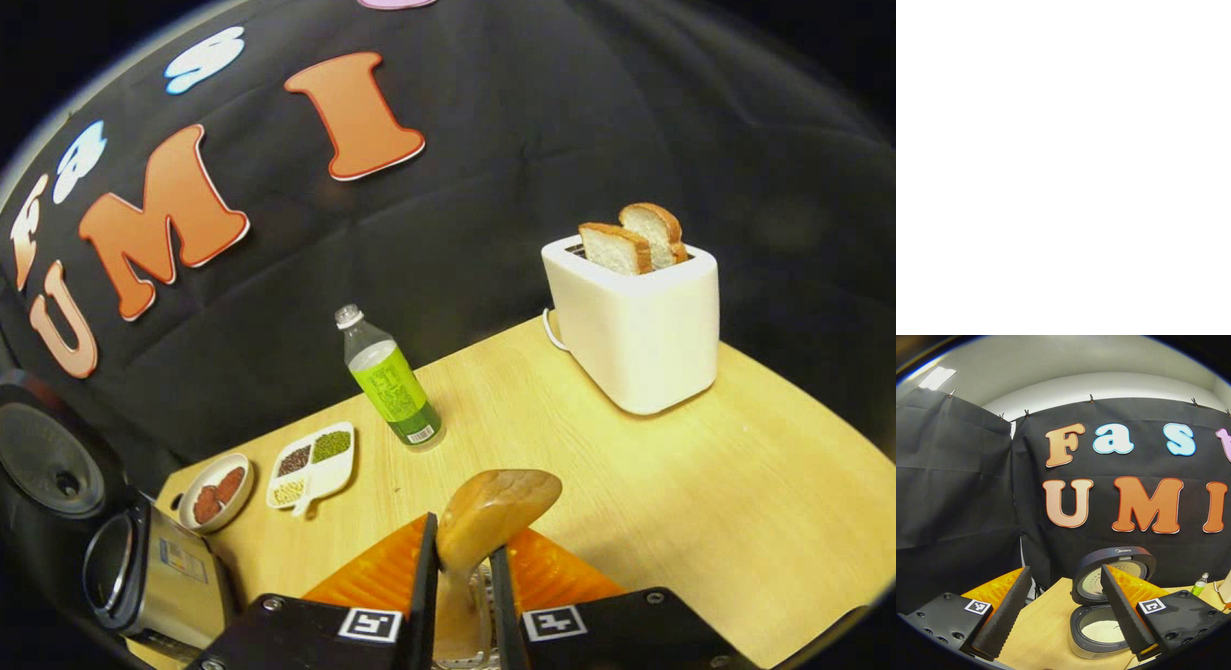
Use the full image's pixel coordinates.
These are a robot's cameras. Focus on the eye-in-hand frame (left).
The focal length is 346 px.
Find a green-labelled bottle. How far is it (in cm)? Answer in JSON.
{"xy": [391, 379], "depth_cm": 36.0}
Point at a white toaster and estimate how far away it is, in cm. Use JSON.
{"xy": [639, 325], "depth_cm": 25.5}
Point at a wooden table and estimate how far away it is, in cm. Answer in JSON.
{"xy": [738, 488], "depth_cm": 20.4}
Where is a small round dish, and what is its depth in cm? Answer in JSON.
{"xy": [217, 491], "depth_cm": 47.0}
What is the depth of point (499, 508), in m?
0.107
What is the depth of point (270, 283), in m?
0.505
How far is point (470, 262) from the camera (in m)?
0.557
